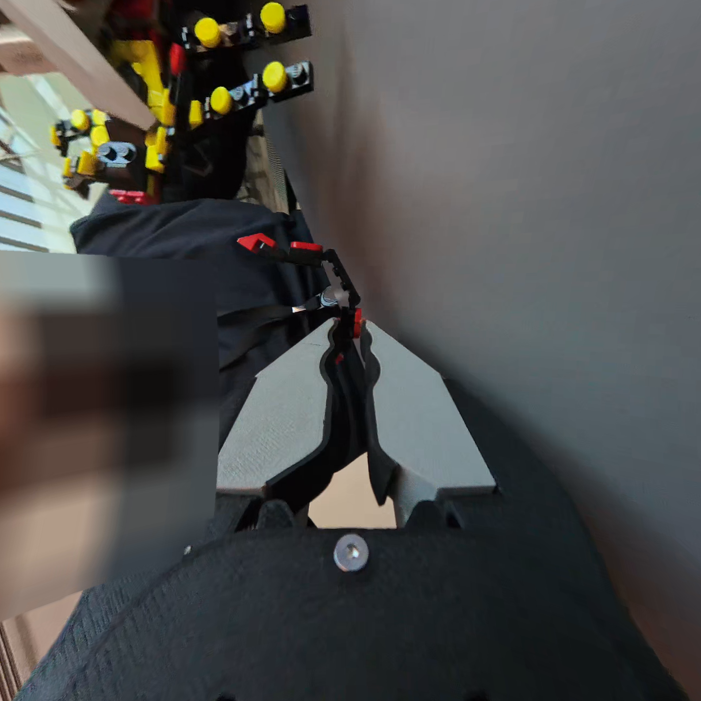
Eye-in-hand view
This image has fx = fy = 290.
Checking the spot at (x=22, y=82) against the spot at (x=597, y=441), the farther from the camera turns out to be the spot at (x=22, y=82).
The camera depth at the spot at (x=529, y=606) is 4.4 cm.
A string stretched from the spot at (x=477, y=509) to the spot at (x=529, y=606) would measure 1.7 cm.
The camera depth at the spot at (x=477, y=509) is 6.0 cm.
The spot at (x=272, y=58) is at a depth of 18.4 cm.
In this image, the depth of the spot at (x=559, y=476) is roughly 8.7 cm.
The spot at (x=556, y=343) has a depth from the camera of 7.2 cm.
